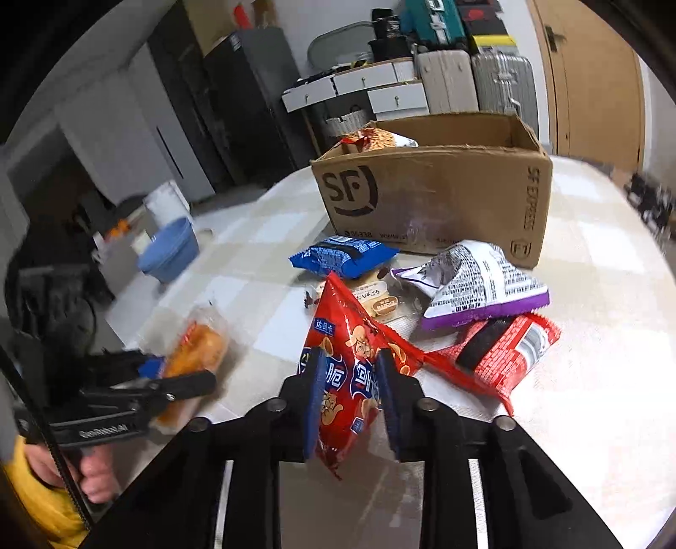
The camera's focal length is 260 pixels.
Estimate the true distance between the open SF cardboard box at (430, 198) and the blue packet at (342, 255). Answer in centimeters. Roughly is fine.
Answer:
Roughly 9 centimeters
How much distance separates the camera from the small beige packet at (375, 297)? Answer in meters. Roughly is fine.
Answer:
Roughly 0.21 meters
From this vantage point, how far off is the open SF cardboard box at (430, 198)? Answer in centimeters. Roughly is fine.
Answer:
Roughly 19 centimeters
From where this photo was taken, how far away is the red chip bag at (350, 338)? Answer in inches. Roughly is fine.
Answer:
Roughly 5 inches
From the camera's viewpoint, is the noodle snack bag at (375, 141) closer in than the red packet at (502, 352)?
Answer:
No
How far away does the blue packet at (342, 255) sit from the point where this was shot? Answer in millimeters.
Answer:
Roughly 219 millimeters
